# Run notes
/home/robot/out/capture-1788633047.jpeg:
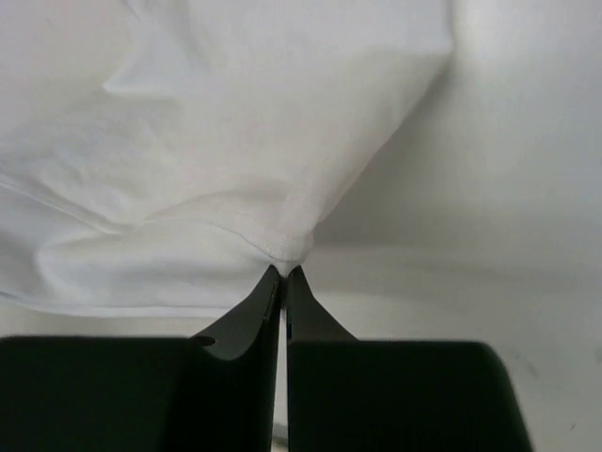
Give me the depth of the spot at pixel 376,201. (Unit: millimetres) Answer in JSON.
{"value_mm": 293}

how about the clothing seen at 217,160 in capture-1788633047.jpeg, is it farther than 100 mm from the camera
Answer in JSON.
{"value": true}

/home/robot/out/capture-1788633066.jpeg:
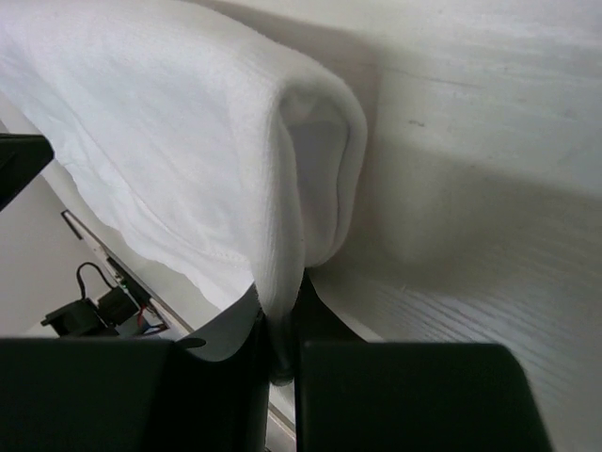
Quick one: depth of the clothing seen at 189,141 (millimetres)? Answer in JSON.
{"value_mm": 141}

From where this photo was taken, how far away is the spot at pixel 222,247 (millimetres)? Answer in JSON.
{"value_mm": 178}

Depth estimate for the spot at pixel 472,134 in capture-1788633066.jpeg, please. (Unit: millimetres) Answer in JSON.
{"value_mm": 67}

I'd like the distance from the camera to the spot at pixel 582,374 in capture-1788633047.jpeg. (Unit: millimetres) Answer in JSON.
{"value_mm": 278}

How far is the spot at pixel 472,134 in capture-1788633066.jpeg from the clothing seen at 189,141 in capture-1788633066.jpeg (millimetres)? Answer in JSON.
{"value_mm": 106}

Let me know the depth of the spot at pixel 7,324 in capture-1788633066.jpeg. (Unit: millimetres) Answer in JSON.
{"value_mm": 868}

